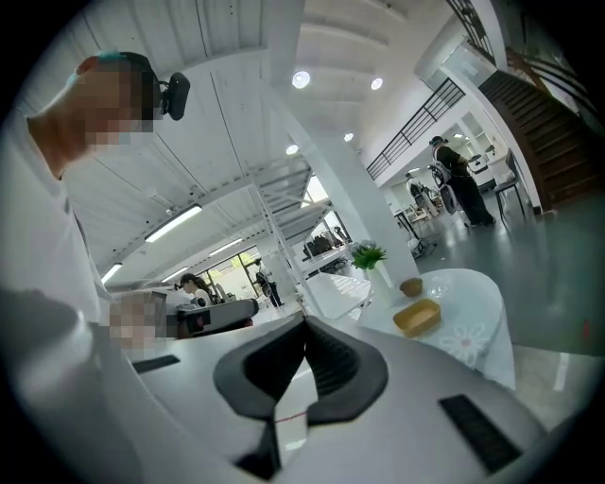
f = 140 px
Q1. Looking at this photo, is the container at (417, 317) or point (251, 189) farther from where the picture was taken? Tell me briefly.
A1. Point (251, 189), I'd say.

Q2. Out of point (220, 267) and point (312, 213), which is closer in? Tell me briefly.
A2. Going with point (312, 213).

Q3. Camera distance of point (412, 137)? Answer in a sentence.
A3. It's roughly 3.66 m from the lens.

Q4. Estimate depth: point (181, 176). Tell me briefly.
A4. 1.53 m, roughly.

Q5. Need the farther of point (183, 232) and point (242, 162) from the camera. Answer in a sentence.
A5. Point (183, 232) sits farther back.

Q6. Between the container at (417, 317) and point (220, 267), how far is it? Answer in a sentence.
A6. It's about 5.53 m.

